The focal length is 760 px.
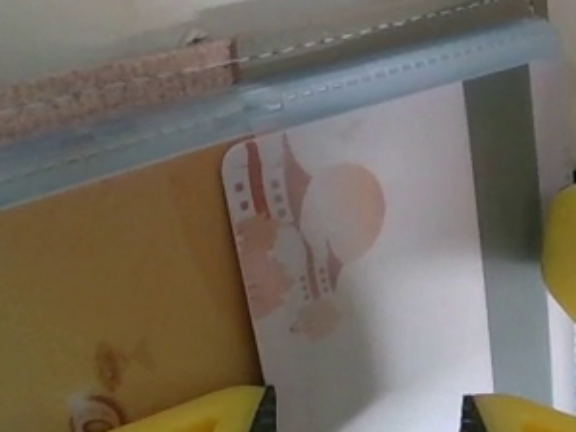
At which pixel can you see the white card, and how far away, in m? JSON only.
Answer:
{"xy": [361, 262], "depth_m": 0.096}

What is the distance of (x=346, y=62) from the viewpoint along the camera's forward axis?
3.58 inches

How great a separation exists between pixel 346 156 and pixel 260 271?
0.68 inches

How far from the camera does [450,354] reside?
0.108 meters

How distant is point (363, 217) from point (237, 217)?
0.017m

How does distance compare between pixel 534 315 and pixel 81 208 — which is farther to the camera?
pixel 534 315

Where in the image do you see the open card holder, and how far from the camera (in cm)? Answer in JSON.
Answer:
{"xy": [400, 47], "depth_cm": 9.6}

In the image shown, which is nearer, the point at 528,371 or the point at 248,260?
the point at 248,260

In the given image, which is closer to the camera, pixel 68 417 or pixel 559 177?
pixel 68 417

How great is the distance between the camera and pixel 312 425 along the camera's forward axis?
0.098m

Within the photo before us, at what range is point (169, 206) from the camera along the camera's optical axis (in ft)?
0.276

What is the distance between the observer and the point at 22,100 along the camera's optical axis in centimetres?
7.9

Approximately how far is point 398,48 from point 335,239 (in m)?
0.026

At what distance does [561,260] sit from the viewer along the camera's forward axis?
0.106 metres

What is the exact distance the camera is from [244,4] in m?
0.094

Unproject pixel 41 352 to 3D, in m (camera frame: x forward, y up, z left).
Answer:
(0.082, -0.014, 0.025)

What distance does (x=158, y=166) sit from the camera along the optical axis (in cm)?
8.2

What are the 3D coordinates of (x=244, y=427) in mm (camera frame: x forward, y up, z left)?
(82, -22, 4)
